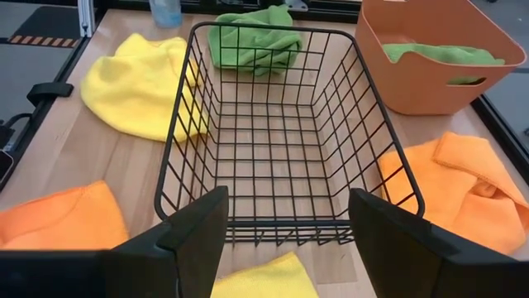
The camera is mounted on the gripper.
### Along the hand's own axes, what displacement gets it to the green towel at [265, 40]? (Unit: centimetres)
In the gripper's frame, the offset from the fingertips to the green towel at [265, 40] is 1 centimetre to the left, 7 centimetres up and 40 centimetres forward.

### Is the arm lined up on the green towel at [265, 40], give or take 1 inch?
no

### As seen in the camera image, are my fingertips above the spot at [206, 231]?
Yes.

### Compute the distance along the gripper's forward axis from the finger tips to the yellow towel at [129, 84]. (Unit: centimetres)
I'd say 29 centimetres.

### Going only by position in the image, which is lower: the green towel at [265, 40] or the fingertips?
The fingertips are lower in the image.

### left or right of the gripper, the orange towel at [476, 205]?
Right, judging by the image.

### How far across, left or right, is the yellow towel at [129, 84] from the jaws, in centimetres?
20 centimetres to the left, more or less.

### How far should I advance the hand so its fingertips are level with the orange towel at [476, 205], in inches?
7 inches.

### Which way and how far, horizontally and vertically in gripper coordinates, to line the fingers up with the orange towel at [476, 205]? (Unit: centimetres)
Move the gripper 25 centimetres to the right and 12 centimetres down.

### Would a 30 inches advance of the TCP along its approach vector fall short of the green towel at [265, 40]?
no

